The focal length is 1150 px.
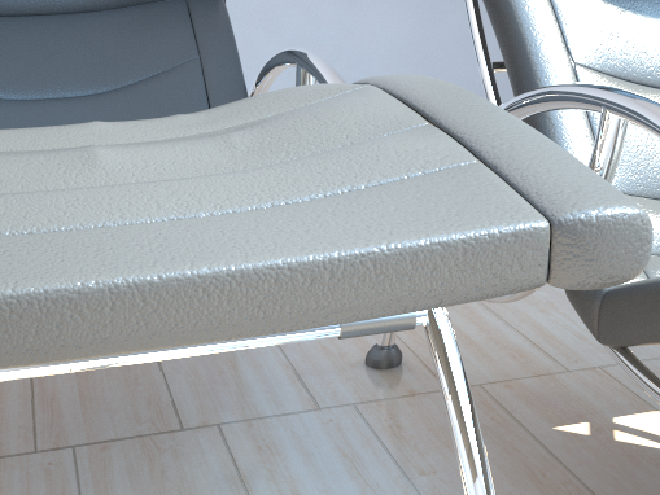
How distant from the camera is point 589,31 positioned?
1.68 meters

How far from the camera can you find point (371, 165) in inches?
31.8

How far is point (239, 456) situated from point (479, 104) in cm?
114

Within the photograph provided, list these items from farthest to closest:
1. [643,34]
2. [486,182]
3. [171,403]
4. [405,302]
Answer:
[171,403] → [643,34] → [486,182] → [405,302]

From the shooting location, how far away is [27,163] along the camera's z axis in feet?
2.94

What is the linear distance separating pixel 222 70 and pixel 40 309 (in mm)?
1521

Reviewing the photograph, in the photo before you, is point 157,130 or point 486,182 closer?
point 486,182

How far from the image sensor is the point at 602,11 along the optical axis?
5.61 feet

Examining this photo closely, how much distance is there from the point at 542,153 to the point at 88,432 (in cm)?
145

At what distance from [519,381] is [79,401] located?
831 millimetres

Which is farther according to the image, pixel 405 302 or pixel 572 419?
pixel 572 419

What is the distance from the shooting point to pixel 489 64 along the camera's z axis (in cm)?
179

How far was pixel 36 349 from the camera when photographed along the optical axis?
24.2 inches

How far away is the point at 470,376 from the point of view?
2.23 m

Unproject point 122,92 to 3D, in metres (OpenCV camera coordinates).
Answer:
(-0.37, -0.28, 2.07)

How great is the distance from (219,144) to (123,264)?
1.02 feet

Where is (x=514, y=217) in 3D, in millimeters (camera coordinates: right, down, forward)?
(110, -18, 683)

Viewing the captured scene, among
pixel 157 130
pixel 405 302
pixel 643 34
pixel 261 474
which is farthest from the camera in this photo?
pixel 261 474

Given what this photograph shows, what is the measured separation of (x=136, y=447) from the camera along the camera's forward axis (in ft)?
6.54

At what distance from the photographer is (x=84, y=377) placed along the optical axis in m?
2.31

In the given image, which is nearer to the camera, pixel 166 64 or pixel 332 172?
pixel 332 172

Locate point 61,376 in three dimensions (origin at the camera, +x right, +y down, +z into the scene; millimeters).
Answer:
(-532, 254, 2319)

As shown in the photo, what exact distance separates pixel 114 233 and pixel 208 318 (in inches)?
4.3
